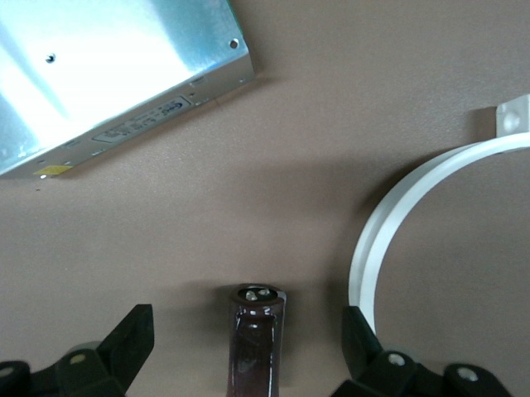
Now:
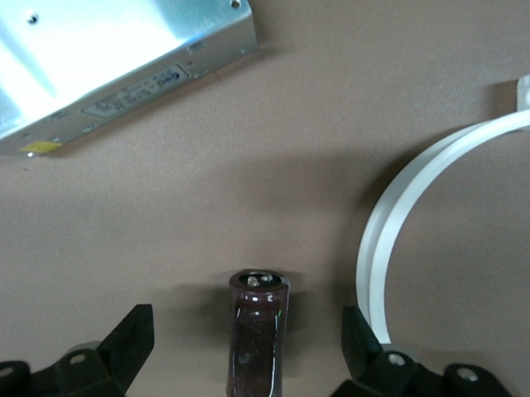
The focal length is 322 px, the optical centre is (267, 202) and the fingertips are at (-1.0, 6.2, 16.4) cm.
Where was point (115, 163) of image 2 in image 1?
[122, 183]
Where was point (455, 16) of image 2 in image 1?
[436, 48]
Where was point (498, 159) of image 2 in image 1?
[481, 179]
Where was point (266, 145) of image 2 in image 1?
[263, 167]
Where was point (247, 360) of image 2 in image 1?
[245, 369]
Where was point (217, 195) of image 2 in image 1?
[217, 214]
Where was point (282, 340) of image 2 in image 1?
[279, 348]
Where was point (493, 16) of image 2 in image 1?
[472, 49]
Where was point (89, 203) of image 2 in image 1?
[97, 221]
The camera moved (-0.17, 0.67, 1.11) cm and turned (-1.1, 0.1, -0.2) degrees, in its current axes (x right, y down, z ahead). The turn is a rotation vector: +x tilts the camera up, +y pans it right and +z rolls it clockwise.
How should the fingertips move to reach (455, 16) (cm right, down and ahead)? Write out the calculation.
Match in image 1: (436, 48)
Lens distortion: small
Without the rotation = (436, 48) rotated by (1.1, -0.1, 0.2) degrees = (437, 41)
Disparity in y = 41 − 16 = 25 px
Pixels from centre = 41 − 202 = -161 px
Depth = (focal length × move down − pixels from centre × move ahead) / disparity = (322 × 0.67 − (-161) × 1.11) / 25 = (215.74 − (-178.71)) / 25 = 394.45 / 25 = 15.8 cm
Right of the camera = (x − centre x) × depth / focal length = (455 − 267) × 15.8 / 322 = 9.2 cm
Down from the camera = (y − centre y) × depth / focal length = (16 − 202) × 15.8 / 322 = -9.1 cm
Offset = (right, down, depth) − fingertips = (9.2, -9.1, 15.8) − (-1.0, 6.2, 16.4) = (10.2, -15.3, -0.6) cm
Between the fingers? no
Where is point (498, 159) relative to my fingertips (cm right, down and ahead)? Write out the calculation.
Match in image 1: (481, 179)
Lens distortion: small
Without the rotation = (481, 179) rotated by (1.1, -0.1, 0.2) degrees = (481, 174)
Disparity in x = 481 − 498 = -17 px
Pixels from centre = 481 − 267 = 214 px
Depth = (focal length × move right − pixels from centre × move ahead) / disparity = (322 × (-0.17) − 214 × 1.11) / (-17) = (-54.74 − 237.54) / (-17) = -292.28 / (-17) = 17.2 cm
Right of the camera ≈ 12.5 cm
Down from the camera ≈ -2.3 cm
Offset = (right, down, depth) − fingertips = (12.5, -2.3, 17.2) − (-1.0, 6.2, 16.4) = (13.5, -8.5, 0.8) cm
Between the fingers? no
